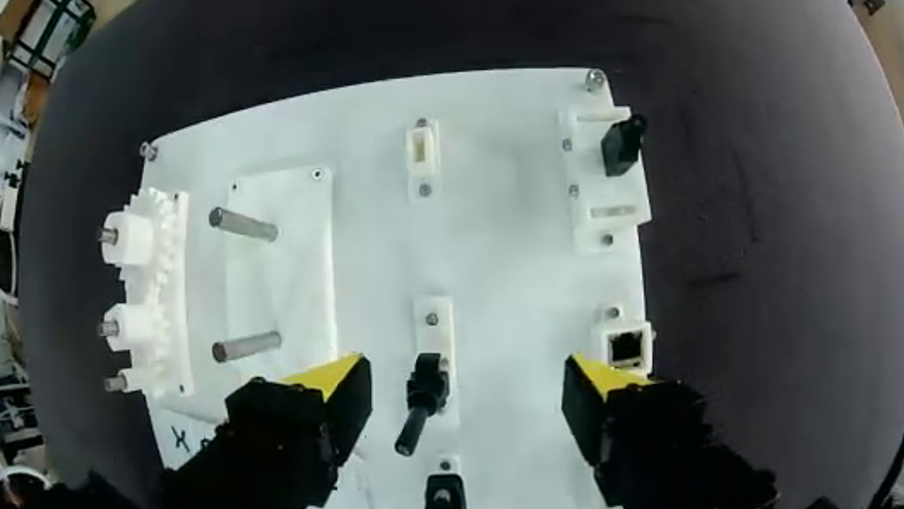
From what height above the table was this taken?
roughly 16.2 centimeters
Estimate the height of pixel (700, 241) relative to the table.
roughly 0.0 centimeters
